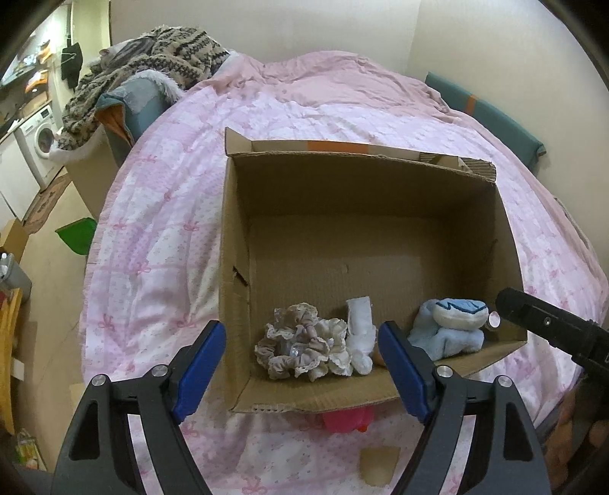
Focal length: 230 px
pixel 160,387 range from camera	61 millimetres.
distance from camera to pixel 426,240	272 millimetres.
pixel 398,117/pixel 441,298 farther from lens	Pixel 398,117.
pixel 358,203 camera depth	248 millimetres.
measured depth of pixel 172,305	238 millimetres.
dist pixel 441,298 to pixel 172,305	324 millimetres.
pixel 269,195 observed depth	222 millimetres.
